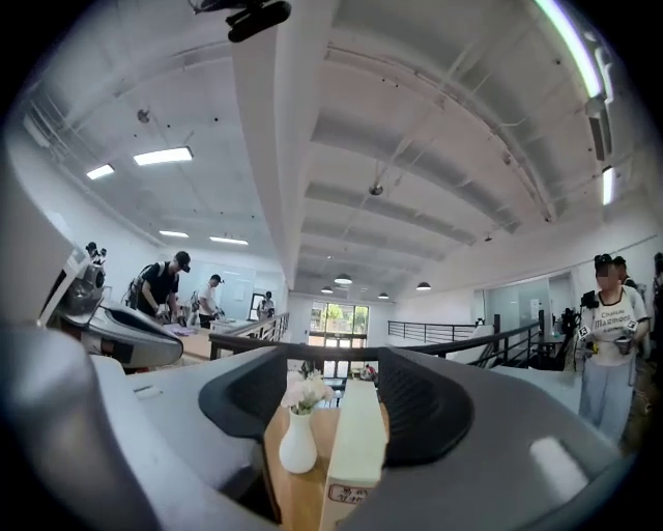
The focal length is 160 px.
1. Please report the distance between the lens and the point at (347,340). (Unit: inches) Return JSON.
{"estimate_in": 271.3}
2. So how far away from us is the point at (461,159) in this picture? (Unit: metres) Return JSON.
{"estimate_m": 1.893}
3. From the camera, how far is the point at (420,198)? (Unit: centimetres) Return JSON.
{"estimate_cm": 309.5}
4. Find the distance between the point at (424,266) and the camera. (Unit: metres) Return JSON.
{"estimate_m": 5.999}
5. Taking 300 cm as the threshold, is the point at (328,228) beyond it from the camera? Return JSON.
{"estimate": true}
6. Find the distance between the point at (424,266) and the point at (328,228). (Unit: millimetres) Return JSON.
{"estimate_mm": 4313}
